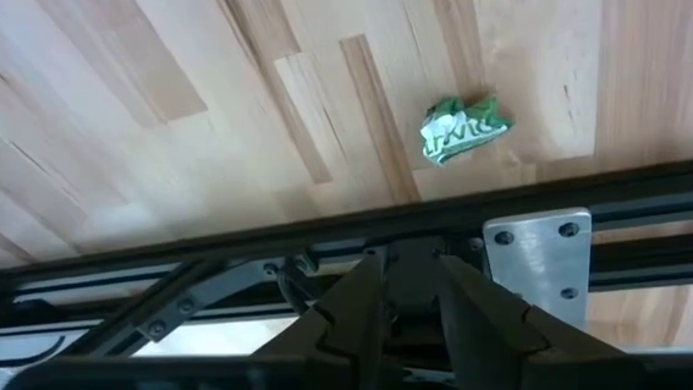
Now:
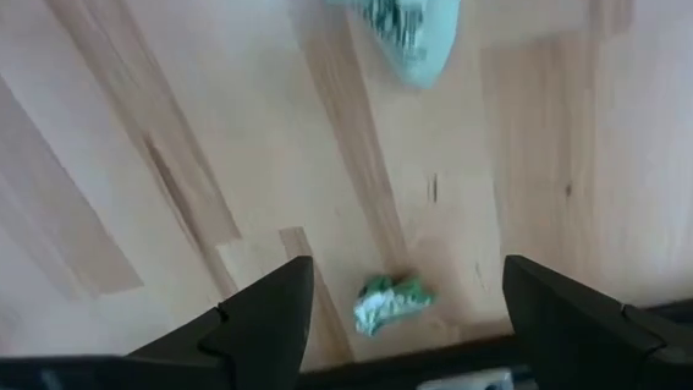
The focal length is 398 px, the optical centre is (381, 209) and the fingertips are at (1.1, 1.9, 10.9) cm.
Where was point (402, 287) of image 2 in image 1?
[476, 108]
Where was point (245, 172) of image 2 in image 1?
out of view
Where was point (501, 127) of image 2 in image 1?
out of view
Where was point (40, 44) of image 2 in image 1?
out of view
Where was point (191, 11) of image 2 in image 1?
out of view
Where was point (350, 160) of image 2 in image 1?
out of view
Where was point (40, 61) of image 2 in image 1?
out of view
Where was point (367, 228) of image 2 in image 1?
[438, 34]
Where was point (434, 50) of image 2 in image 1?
out of view
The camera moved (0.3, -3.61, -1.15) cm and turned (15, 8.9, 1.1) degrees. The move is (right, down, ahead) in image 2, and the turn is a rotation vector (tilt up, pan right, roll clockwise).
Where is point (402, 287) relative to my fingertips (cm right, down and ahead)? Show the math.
Match in image 1: (476, 108)
Lens distortion: small
Without the rotation = (476, 108) rotated by (-15, -8.9, -1.1) degrees = (409, 214)
Shift in y = 214 - 287 = -73 px
Pixels from centre = 214 - 209 = 5 px
Depth = (focal length × move down - pixels from centre × move ahead) / shift = (398 × (-3.61) - 5 × (-1.15)) / (-73) = (-1436.78 - (-5.75)) / (-73) = -1431.03 / (-73) = 19.6 cm
Right of the camera = (x - centre x) × depth / focal length = (402 - 381) × 19.6 / 398 = 1.0 cm
Down from the camera = (y - centre y) × depth / focal length = (287 - 209) × 19.6 / 398 = 3.8 cm
From the fingertips = (right, down, depth) - fingertips = (1.0, 3.8, 19.6) - (1.1, 1.9, 10.9) = (-0.1, 1.9, 8.7) cm
Between the fingers? no
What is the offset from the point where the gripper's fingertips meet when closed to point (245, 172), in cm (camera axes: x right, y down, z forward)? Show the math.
Match in image 1: out of view, so can't triangulate
Depth by eye ≈ 17.3 cm
Right of the camera = (x - centre x) × depth / focal length = (245 - 381) × 17.3 / 398 = -5.9 cm
Down from the camera = (y - centre y) × depth / focal length = (172 - 209) × 17.3 / 398 = -1.6 cm
From the fingertips = (right, down, depth) - fingertips = (-5.9, -1.6, 17.3) - (1.1, 1.9, 10.9) = (-7.0, -3.5, 6.4) cm
Between the fingers? no
